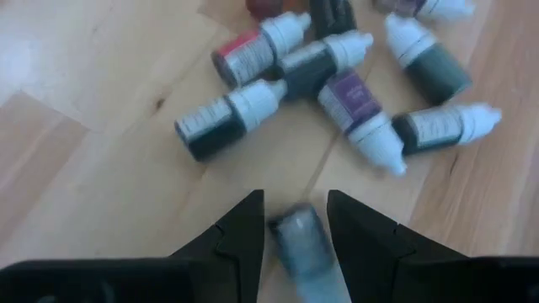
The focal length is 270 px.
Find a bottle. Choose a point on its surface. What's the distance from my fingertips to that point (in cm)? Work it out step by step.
Where the fingertips would meet: pixel (296, 199), depth ≈ 10.9 cm
Bottle: pixel (210, 129), depth ≈ 10.3 cm
Ahead = object depth − fingertip depth = 10.3 − 10.9 = -0.6 cm
Right of the fingertips ≈ -3.3 cm
Down from the fingertips ≈ -2.7 cm
Total distance = √(ahead² + right² + down²) = √((-0.6)² + (-3.3)² + (-2.7)²) = 4.3 cm
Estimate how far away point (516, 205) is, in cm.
12.4
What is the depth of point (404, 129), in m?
0.111
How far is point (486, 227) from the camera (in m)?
0.120
